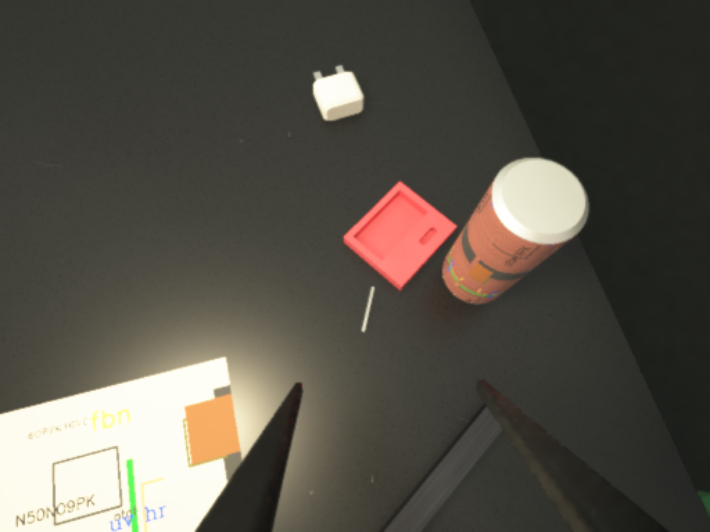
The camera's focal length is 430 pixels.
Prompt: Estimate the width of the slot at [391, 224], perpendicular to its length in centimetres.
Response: ~3.2 centimetres.

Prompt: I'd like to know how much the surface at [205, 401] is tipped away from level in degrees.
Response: ~0 deg.

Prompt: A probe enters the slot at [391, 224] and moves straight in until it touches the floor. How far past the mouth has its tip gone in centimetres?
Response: ~1.0 centimetres.

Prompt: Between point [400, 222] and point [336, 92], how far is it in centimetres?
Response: ~13.3 centimetres.

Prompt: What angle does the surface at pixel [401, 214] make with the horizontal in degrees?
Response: ~0 deg.

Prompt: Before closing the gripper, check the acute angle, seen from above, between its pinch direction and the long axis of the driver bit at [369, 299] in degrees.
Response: ~76 deg.

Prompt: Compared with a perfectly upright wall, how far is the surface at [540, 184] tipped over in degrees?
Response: ~90 deg.

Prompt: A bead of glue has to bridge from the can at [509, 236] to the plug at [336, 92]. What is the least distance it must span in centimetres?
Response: ~15.8 centimetres.

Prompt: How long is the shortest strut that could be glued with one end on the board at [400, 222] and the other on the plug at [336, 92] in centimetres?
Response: ~8.6 centimetres.

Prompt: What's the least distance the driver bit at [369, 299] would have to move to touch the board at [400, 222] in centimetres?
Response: ~1.3 centimetres.

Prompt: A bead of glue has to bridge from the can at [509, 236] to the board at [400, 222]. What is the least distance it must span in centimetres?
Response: ~0.9 centimetres.

